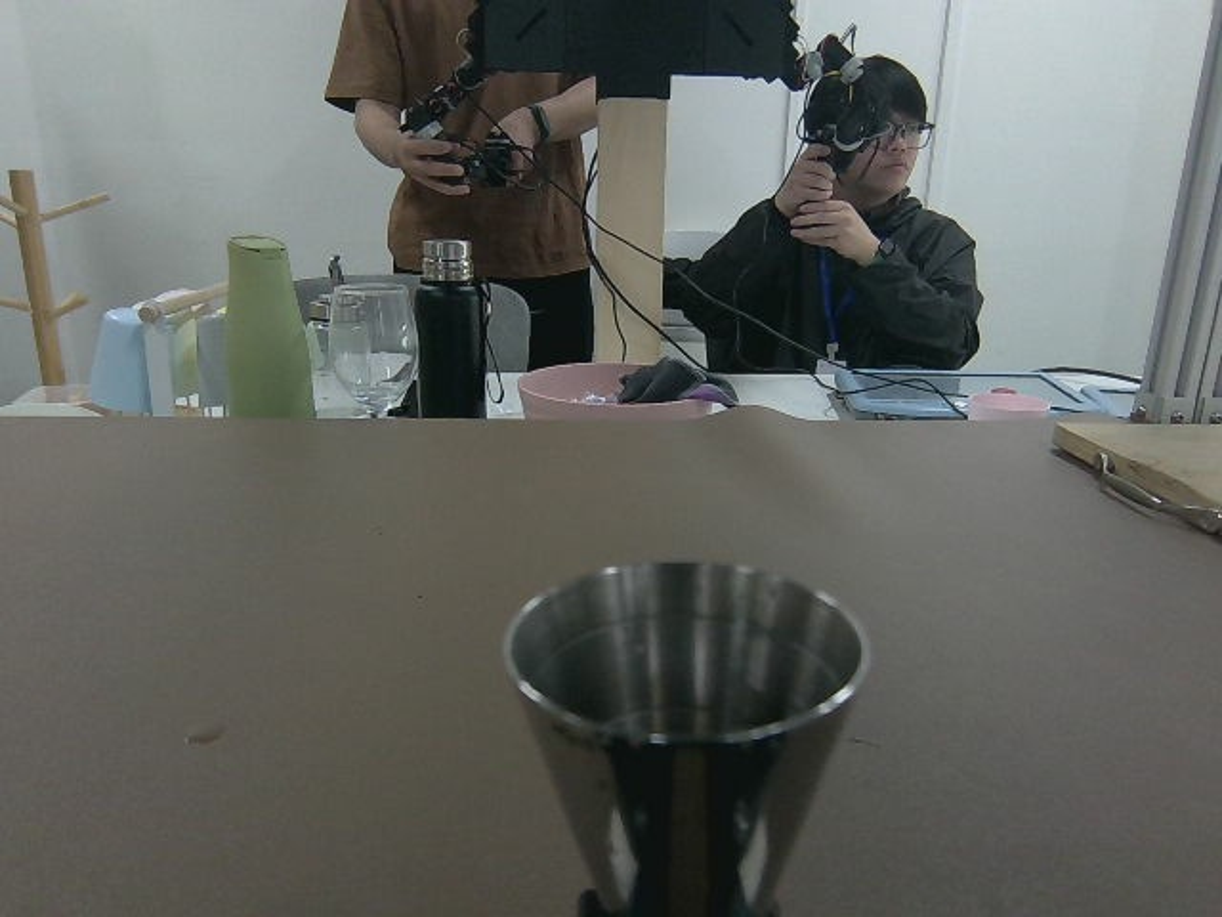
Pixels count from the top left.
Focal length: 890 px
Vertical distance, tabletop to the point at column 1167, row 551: 0.0 centimetres
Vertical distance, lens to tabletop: 18.0 centimetres
